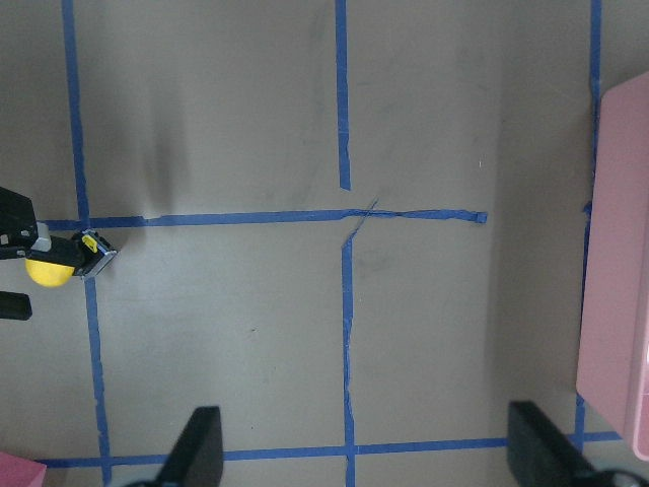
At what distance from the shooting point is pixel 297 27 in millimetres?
423

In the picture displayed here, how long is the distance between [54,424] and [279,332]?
23.6cm

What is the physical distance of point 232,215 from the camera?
439 millimetres

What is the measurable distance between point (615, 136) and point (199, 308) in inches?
16.06

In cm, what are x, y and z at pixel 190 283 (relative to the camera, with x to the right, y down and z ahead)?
(-12.8, 3.6, 44.4)

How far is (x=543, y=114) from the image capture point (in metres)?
0.438

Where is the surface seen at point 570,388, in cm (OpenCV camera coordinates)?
(24.3, 14.2, 46.7)

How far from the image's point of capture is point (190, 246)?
44.0 centimetres

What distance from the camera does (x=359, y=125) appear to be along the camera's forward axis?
434 millimetres

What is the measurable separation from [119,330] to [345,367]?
21.8 centimetres

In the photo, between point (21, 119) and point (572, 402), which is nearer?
point (21, 119)

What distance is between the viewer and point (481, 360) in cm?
46.1

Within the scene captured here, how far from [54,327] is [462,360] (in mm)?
393

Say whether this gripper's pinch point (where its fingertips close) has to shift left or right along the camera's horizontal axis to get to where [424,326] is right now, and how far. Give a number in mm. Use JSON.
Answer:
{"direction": "right", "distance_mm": 83}

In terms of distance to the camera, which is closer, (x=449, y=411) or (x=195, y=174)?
(x=195, y=174)

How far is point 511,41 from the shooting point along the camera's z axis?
431 millimetres

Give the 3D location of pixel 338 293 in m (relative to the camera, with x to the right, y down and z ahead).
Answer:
(0.012, 0.046, 0.450)

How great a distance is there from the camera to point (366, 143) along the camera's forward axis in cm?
43.6

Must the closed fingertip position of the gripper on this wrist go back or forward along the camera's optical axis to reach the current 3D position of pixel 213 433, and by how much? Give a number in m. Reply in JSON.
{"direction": "back", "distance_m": 0.025}

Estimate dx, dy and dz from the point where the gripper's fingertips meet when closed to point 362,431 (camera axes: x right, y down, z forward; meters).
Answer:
(0.024, 0.126, 0.304)

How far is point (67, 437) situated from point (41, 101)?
0.318 meters

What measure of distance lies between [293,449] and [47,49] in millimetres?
438

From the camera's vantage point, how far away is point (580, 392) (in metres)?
0.460

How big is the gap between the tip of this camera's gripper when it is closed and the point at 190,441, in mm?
61

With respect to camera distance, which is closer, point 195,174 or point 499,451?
point 195,174
